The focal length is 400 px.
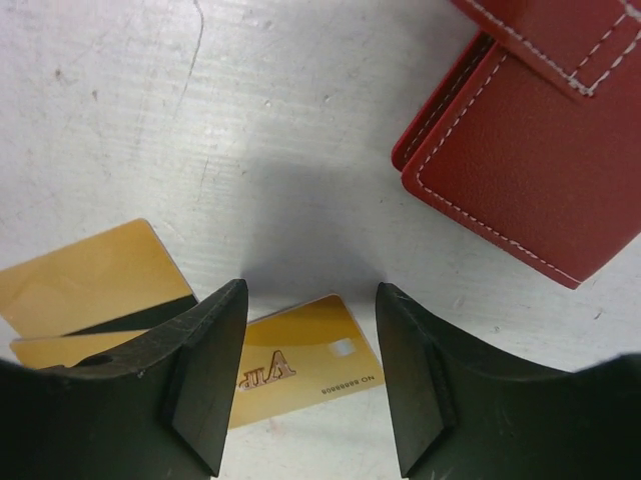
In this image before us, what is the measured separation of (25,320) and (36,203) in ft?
0.197

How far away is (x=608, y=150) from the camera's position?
10.1 cm

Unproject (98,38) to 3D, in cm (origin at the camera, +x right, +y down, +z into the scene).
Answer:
(-6.4, -5.8, 11.4)

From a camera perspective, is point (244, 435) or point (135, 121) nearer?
point (135, 121)

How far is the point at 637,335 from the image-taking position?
0.503ft

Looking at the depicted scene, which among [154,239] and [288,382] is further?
[288,382]

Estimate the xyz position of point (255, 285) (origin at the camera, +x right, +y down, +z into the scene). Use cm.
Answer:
(-2.4, 1.8, 15.2)

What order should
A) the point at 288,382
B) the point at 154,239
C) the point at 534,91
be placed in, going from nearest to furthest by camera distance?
the point at 534,91 → the point at 154,239 → the point at 288,382

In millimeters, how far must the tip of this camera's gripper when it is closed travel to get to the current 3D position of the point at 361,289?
19

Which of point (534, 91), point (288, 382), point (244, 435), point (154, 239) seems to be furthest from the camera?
point (244, 435)

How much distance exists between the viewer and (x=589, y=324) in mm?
152

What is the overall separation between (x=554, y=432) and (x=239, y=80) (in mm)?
112

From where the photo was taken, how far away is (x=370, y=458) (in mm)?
199

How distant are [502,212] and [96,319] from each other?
0.526 feet

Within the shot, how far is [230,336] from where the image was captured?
0.391 ft

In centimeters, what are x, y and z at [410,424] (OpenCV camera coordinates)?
(2.2, 4.5, 9.5)

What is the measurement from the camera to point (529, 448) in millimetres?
50

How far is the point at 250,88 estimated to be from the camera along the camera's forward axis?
0.387ft

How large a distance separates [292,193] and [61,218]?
86mm

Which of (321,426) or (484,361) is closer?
(484,361)

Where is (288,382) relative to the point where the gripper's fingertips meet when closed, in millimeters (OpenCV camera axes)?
(-10, 46, 26)

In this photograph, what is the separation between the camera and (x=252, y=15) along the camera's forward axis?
0.109 meters

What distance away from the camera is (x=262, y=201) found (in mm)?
135

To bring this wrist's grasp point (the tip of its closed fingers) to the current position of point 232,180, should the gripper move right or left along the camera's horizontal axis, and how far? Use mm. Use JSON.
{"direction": "left", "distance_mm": 26}

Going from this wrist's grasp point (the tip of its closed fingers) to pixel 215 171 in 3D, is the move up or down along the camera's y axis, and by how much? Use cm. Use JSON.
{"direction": "up", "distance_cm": 4.1}

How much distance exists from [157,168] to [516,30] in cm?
11.0

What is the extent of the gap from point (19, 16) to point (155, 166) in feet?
0.177
